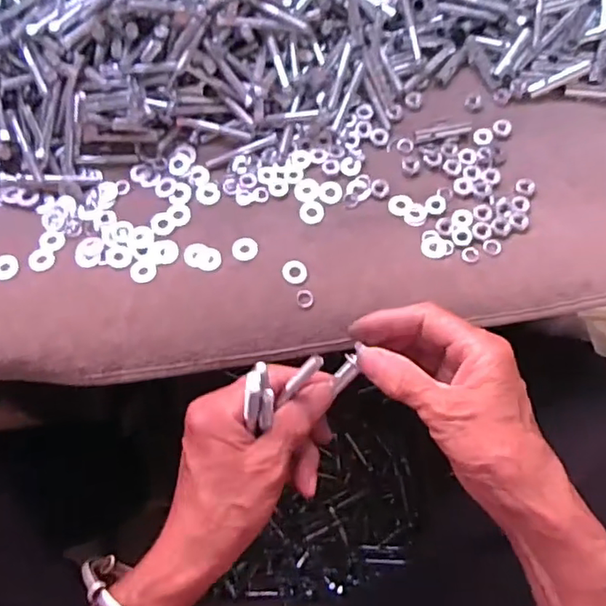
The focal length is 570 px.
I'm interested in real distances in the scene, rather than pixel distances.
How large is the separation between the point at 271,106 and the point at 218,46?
0.185 feet

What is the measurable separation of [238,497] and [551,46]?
15.73 inches

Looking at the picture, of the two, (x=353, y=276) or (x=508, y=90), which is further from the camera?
(x=508, y=90)

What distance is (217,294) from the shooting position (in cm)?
39.0

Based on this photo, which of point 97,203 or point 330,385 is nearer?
point 330,385

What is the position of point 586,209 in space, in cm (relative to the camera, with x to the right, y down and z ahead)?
(20.0, -6.6, 40.4)

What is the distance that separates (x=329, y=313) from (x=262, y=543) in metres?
0.380

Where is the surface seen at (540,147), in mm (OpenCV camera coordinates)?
(178, -116, 427)

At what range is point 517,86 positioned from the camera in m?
0.439

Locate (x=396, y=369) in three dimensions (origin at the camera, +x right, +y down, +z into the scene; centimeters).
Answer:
(5.1, 3.6, 31.4)

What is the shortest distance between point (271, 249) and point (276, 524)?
1.233 feet

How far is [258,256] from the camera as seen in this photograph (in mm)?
399

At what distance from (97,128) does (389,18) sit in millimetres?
236

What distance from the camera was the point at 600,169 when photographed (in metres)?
0.415

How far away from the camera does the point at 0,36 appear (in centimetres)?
40.1

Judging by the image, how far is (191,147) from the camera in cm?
42.9

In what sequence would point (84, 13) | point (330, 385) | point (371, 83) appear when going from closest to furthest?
point (330, 385), point (84, 13), point (371, 83)

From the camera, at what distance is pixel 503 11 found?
1.450ft

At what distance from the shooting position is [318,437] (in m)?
0.343

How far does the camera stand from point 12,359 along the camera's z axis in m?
0.375

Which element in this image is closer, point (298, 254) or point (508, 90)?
point (298, 254)

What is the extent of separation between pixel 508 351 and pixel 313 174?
0.194 metres

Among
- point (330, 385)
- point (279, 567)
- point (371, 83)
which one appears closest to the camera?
point (330, 385)
